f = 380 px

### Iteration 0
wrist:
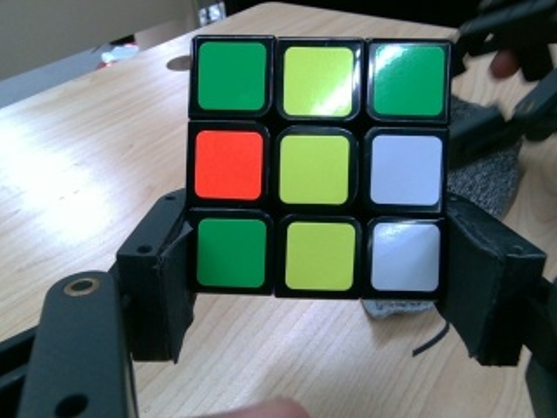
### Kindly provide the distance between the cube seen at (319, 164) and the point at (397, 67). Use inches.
1


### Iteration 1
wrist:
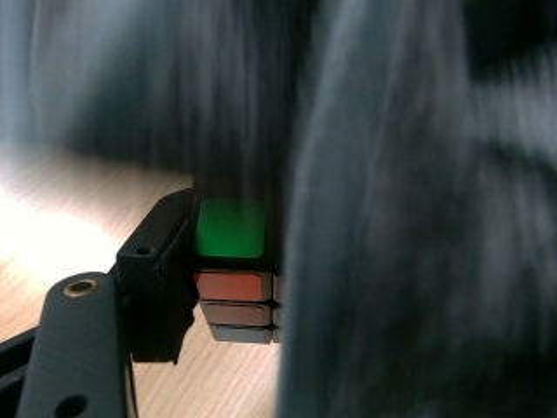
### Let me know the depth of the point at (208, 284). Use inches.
4

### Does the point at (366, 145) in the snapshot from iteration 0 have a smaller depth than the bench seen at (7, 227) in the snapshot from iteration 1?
Yes

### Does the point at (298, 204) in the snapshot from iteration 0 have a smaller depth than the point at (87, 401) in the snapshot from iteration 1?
No

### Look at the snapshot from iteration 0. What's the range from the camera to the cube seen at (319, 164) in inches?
3

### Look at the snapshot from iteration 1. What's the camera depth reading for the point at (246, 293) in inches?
4

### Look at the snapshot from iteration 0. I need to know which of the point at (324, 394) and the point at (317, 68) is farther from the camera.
point at (324, 394)

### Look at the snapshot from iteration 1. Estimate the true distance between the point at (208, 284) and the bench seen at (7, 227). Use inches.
12

